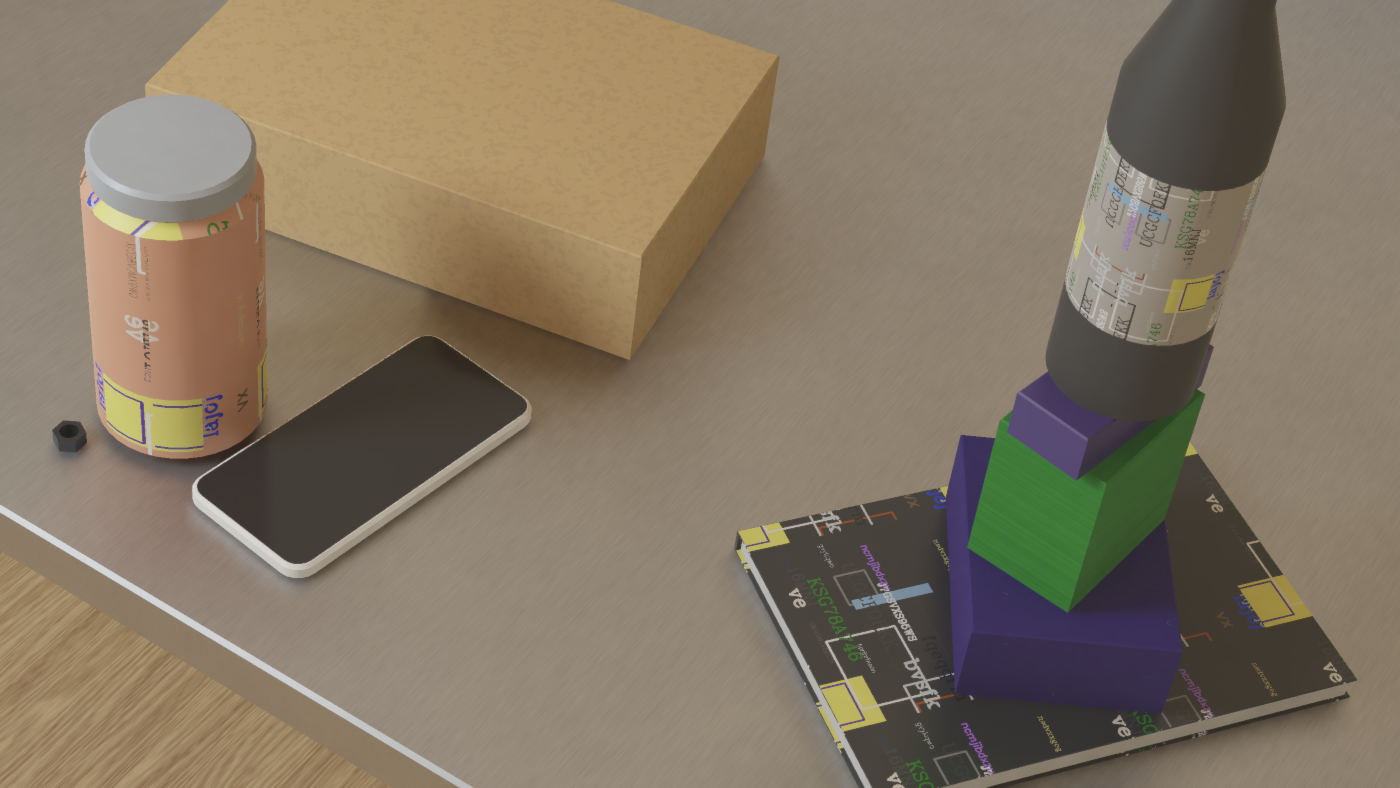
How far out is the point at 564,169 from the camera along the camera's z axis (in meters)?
1.22

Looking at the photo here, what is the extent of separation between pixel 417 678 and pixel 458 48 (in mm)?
352

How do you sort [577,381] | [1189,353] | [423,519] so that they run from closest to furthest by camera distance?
[1189,353]
[423,519]
[577,381]

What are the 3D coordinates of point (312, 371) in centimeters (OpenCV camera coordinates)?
(-17.8, -1.0, 119.9)

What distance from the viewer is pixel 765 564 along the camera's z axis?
1.12 meters

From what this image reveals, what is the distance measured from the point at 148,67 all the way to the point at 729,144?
12.33 inches

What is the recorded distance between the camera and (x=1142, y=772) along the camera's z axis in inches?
42.48

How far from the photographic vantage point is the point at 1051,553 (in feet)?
3.46

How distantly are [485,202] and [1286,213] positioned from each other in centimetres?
43.4

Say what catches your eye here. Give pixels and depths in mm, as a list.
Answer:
- box [493, 144]: 1229 mm
- nut [66, 431]: 1152 mm

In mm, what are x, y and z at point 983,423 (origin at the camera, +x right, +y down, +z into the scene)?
(132, 14, 1220)

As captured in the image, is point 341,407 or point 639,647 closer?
point 639,647

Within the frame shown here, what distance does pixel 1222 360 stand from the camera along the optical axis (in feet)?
4.17

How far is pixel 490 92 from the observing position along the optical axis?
125.7cm

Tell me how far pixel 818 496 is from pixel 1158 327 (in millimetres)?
243

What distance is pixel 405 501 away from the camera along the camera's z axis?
113.7cm

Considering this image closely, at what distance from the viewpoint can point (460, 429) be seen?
1.17m

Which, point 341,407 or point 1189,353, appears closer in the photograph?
point 1189,353
